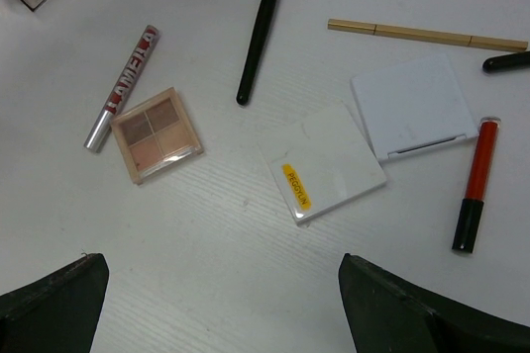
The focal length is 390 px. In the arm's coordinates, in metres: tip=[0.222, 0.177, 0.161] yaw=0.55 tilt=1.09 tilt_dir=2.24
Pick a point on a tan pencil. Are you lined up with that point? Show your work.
Tan pencil: pixel (427, 34)
Where the gripper would land, going straight down: (268, 279)
Gap right in the picture ≈ 0.136 m
Gap up in the picture ≈ 0.195 m
Picture right, in the arm's axes = (cos(yaw), sin(yaw)) = (cos(0.55), sin(0.55)) = (0.853, 0.523)
Picture up, in the arm's axes = (-sin(yaw), cos(yaw)) = (-0.523, 0.853)
Move = gap right * picture right + gap up * picture up = 0.136 * (0.853, 0.523) + 0.195 * (-0.523, 0.853) = (0.014, 0.237) m
New position = tip + move = (0.222, 0.177) + (0.014, 0.237) = (0.236, 0.414) m
Length of the move = sqrt(0.014^2 + 0.237^2) = 0.237 m
Lined up (within 0.02 m)? 0.237 >= 0.02, so no
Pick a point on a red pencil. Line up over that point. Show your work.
Red pencil: pixel (477, 182)
Where the gripper would land, going straight down: (268, 279)
Gap right in the picture ≈ 0.153 m
Gap up in the picture ≈ 0.067 m
Picture right, in the arm's axes = (cos(yaw), sin(yaw)) = (cos(0.55), sin(0.55)) = (0.853, 0.523)
Picture up, in the arm's axes = (-sin(yaw), cos(yaw)) = (-0.523, 0.853)
Move = gap right * picture right + gap up * picture up = 0.153 * (0.853, 0.523) + 0.067 * (-0.523, 0.853) = (0.095, 0.137) m
New position = tip + move = (0.222, 0.177) + (0.095, 0.137) = (0.317, 0.314) m
Length of the move = sqrt(0.095^2 + 0.137^2) = 0.167 m
Already lined up (within 0.02 m)? 0.167 >= 0.02, so no
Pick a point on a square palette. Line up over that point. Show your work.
Square palette: pixel (157, 133)
Where the gripper would land, going straight down: (268, 279)
Gap right in the picture ≈ -0.094 m
Gap up in the picture ≈ 0.128 m
Picture right, in the arm's axes = (cos(yaw), sin(yaw)) = (cos(0.55), sin(0.55)) = (0.853, 0.523)
Picture up, in the arm's axes = (-sin(yaw), cos(yaw)) = (-0.523, 0.853)
Move = gap right * picture right + gap up * picture up = -0.094 * (0.853, 0.523) + 0.128 * (-0.523, 0.853) = (-0.147, 0.060) m
New position = tip + move = (0.222, 0.177) + (-0.147, 0.060) = (0.075, 0.237) m
Length of the move = sqrt((-0.147)^2 + 0.060^2) = 0.159 m
Already lined up (within 0.02 m)? 0.159 >= 0.02, so no
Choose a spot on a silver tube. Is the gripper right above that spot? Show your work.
Silver tube: pixel (122, 88)
Where the gripper would land, going straight down: (268, 279)
Gap right in the picture ≈ -0.128 m
Gap up in the picture ≈ 0.175 m
Picture right, in the arm's axes = (cos(yaw), sin(yaw)) = (cos(0.55), sin(0.55)) = (0.853, 0.523)
Picture up, in the arm's axes = (-sin(yaw), cos(yaw)) = (-0.523, 0.853)
Move = gap right * picture right + gap up * picture up = -0.128 * (0.853, 0.523) + 0.175 * (-0.523, 0.853) = (-0.201, 0.082) m
New position = tip + move = (0.222, 0.177) + (-0.201, 0.082) = (0.021, 0.259) m
Length of the move = sqrt((-0.201)^2 + 0.082^2) = 0.217 m
Lined up (within 0.02 m)? 0.217 >= 0.02, so no
